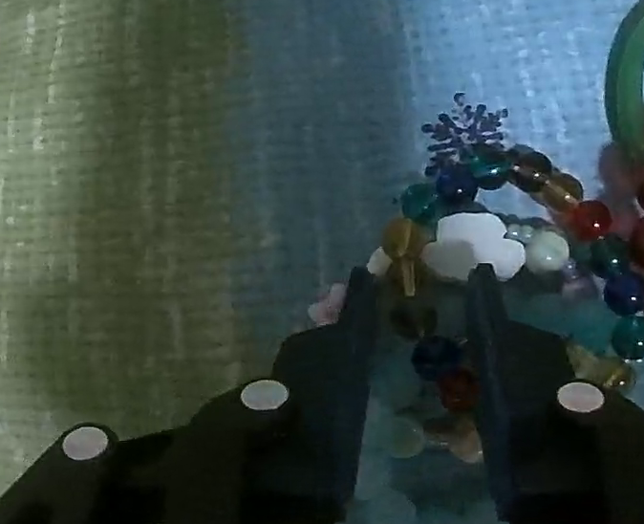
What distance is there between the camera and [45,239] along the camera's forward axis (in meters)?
0.14

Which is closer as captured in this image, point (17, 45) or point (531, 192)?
point (531, 192)

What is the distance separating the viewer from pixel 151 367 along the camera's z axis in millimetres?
132

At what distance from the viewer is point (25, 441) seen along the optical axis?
0.430 ft

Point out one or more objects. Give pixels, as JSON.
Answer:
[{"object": "green bangle", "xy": [629, 72]}, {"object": "multicoloured bead bracelet", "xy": [505, 221]}]

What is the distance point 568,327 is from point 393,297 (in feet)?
0.13

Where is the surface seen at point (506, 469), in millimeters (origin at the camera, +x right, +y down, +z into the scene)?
(23, 29, 73)

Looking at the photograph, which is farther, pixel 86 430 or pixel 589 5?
pixel 589 5

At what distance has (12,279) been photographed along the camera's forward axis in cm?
13.8

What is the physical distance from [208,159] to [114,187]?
26 mm

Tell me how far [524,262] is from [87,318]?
0.340ft

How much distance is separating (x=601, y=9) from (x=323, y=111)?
0.08 metres

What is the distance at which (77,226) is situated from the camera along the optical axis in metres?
0.14

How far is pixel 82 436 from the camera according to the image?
78mm

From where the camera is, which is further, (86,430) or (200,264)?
(200,264)

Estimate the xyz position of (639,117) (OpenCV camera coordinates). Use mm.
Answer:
(78, -34, 126)

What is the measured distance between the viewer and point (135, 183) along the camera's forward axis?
0.459 ft

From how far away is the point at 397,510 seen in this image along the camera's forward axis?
12.3 centimetres
